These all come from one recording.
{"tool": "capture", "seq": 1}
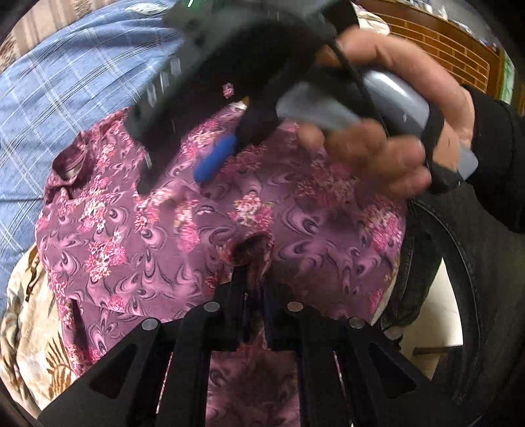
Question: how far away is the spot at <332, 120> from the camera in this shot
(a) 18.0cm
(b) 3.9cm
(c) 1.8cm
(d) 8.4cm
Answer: (d)

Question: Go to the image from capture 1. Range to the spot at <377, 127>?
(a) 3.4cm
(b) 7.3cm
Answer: (b)

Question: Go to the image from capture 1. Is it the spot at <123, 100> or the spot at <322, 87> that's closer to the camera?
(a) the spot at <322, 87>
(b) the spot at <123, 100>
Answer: (a)

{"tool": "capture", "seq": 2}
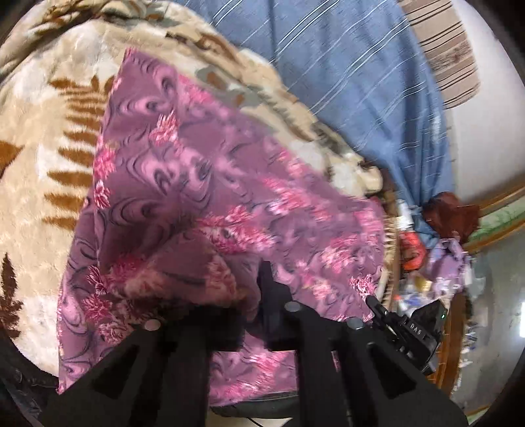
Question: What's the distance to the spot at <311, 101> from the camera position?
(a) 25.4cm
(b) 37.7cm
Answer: (b)

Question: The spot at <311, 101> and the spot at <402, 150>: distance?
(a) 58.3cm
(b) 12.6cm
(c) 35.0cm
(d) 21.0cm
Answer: (c)

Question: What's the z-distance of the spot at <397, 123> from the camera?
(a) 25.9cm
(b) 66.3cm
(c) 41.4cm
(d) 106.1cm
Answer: (c)

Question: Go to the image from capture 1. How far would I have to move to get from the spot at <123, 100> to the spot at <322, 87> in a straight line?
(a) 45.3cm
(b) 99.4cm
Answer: (a)

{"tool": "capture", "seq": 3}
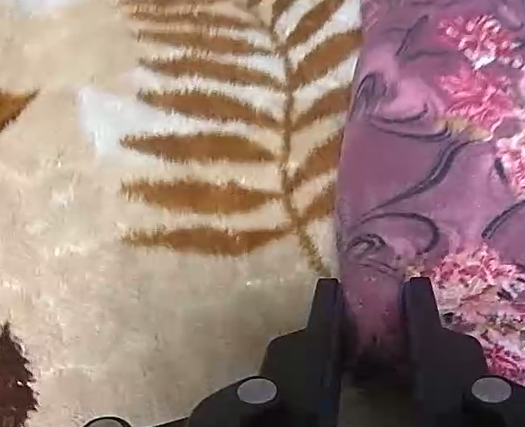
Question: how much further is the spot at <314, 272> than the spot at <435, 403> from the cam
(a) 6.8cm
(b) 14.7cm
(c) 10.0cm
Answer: (a)

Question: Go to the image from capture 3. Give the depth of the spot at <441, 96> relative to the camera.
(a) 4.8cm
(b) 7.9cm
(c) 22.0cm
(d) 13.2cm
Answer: (d)

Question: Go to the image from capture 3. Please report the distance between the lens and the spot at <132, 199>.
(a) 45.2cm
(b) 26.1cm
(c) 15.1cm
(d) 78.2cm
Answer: (c)

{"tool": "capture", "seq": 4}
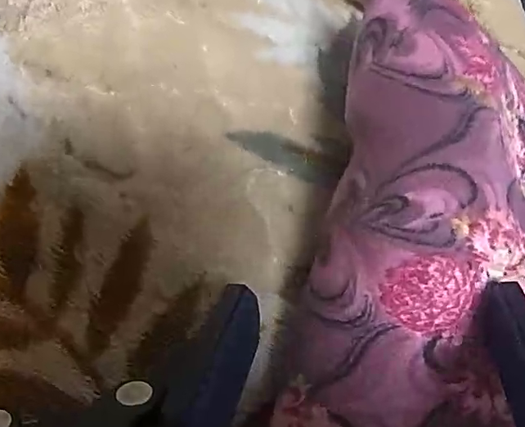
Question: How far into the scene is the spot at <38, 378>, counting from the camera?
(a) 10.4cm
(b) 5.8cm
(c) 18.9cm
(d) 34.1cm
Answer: (a)

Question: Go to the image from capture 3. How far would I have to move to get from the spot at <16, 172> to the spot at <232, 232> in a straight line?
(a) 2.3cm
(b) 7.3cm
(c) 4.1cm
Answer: (b)

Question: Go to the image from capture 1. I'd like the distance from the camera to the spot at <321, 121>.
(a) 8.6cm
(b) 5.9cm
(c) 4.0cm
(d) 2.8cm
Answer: (a)

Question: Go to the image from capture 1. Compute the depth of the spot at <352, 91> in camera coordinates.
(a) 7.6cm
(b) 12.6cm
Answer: (a)

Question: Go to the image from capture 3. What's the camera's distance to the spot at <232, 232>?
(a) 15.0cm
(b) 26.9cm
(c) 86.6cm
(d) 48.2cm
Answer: (a)

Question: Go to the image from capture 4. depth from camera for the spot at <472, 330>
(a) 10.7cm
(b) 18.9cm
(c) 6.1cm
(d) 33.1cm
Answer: (a)

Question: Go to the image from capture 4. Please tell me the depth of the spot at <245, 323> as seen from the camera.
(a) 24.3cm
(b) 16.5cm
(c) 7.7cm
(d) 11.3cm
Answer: (d)

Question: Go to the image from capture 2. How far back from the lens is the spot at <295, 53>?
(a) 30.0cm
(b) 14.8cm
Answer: (a)

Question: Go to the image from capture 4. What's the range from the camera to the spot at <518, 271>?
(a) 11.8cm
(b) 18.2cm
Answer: (a)

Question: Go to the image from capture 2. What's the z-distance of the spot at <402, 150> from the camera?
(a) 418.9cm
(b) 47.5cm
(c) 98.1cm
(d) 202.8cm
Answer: (b)

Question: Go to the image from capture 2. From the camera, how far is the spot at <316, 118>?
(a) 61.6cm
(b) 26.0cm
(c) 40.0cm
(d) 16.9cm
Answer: (c)

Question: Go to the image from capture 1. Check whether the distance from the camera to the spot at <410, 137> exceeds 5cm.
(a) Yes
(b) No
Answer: (a)

